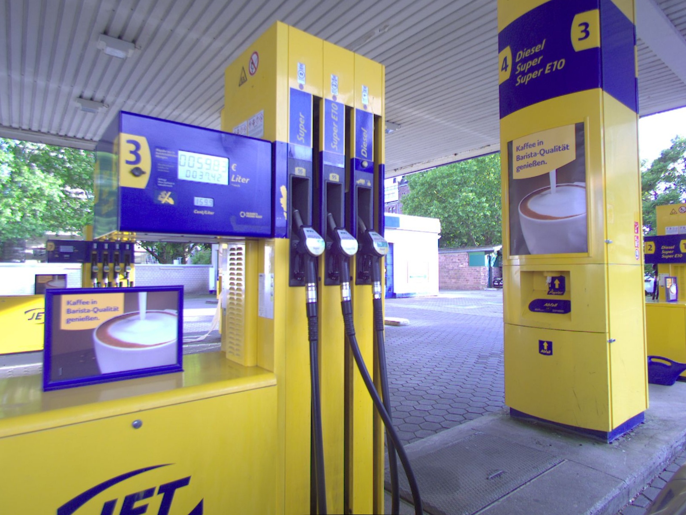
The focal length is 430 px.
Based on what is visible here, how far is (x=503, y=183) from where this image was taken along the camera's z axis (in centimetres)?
381

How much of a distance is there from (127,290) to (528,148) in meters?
7.18

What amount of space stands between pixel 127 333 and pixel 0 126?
651 cm

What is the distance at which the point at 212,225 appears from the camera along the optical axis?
1.48 metres

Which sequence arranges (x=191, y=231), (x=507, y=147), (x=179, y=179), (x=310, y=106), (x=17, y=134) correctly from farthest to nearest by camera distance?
(x=17, y=134) > (x=507, y=147) > (x=310, y=106) > (x=191, y=231) > (x=179, y=179)

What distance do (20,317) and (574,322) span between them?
1336 cm

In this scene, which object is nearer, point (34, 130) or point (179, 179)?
point (179, 179)

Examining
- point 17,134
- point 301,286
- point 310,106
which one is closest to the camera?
point 310,106

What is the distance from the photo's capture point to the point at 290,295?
20.7 m

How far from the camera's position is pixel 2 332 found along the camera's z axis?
652 centimetres

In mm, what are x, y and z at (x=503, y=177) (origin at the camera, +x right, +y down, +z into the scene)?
(1464, -706, 3831)

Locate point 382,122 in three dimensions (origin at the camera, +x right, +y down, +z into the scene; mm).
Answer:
(161, -524, 1714)

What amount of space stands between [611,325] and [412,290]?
41.5 feet

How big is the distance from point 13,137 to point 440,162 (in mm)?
11228

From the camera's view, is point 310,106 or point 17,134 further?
point 17,134

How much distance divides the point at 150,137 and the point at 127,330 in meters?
7.50

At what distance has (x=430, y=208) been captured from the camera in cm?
3843

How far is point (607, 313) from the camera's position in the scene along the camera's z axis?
15816 mm

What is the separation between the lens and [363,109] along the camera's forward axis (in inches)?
64.9

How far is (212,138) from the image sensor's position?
4.98 feet

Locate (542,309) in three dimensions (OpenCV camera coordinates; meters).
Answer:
(8.15, 2.04, 17.22)

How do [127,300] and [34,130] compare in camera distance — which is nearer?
[127,300]

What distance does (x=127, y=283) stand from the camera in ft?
26.2
